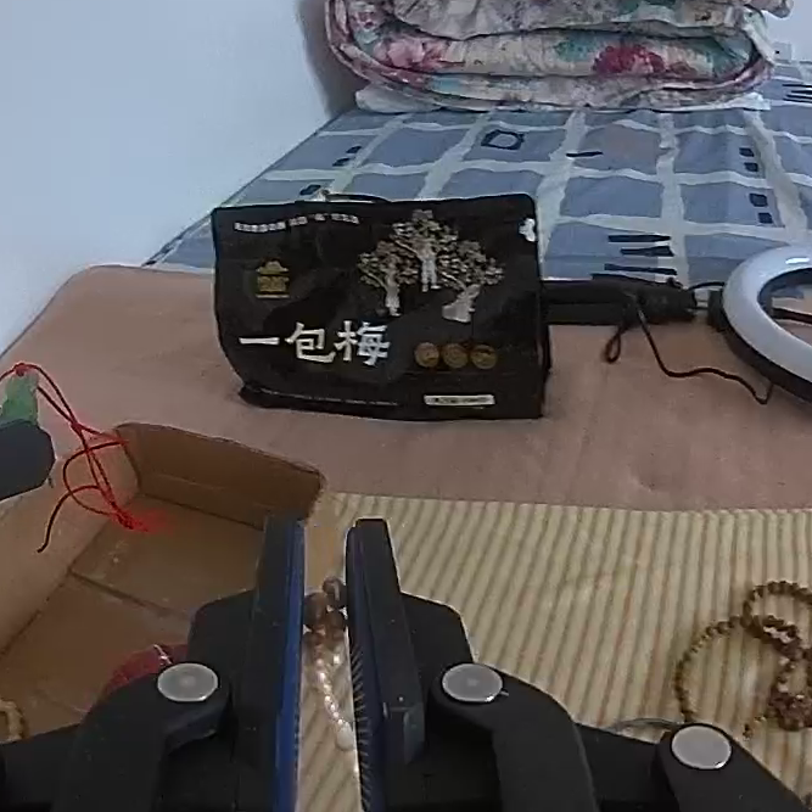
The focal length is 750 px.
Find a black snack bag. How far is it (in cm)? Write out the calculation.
Location: (348, 304)
Edge pixels: (379, 202), (382, 417)
Size in pixels = sqrt((382 - 379)**2 + (417 - 202)**2) = 215 px
True size ~ 15.2 cm
Distance = focal length * true size / size in pixels = 750 * 15.2 / 215 = 53.0 cm
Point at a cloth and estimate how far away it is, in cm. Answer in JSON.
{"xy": [564, 3], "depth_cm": 102.6}
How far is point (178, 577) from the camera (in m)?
0.425
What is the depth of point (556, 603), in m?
0.362
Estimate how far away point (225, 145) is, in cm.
104.7
